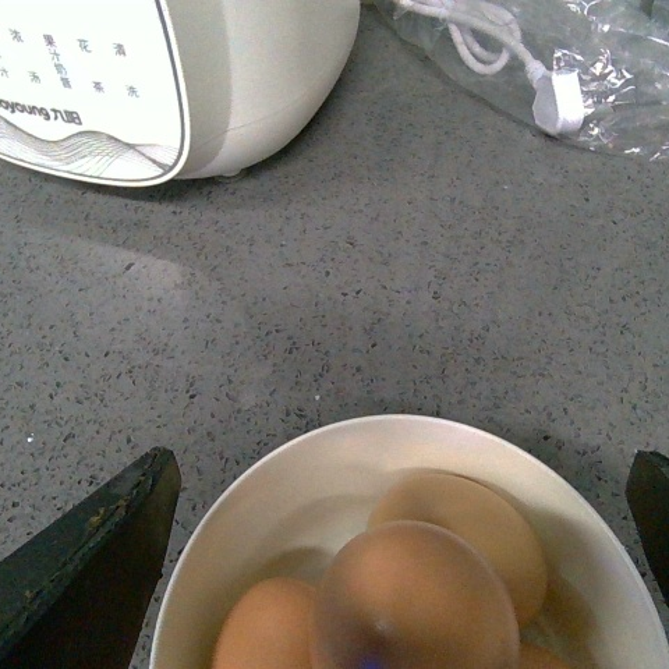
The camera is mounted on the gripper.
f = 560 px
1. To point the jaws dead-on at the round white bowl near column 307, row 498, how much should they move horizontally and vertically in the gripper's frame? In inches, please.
left by 0.8 inches, then down by 2.0 inches
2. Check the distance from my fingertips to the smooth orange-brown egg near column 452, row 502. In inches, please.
2.2 inches
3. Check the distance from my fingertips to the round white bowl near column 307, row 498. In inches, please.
2.6 inches
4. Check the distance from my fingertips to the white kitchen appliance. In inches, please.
8.1 inches
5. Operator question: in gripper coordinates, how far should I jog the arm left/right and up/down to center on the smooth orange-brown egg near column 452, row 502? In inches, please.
right by 0.8 inches, then down by 1.6 inches
